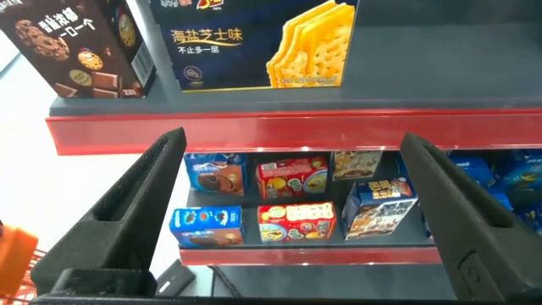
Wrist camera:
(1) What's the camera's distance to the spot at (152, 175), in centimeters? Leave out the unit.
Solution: 9.4
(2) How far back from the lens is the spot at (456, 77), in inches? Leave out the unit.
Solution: 11.2
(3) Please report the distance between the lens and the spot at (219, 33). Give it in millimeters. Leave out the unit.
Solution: 219
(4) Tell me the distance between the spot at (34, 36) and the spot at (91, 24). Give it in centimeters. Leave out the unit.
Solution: 5.2
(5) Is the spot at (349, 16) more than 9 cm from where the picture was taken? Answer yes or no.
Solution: Yes.
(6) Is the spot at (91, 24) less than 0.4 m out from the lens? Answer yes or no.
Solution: Yes.
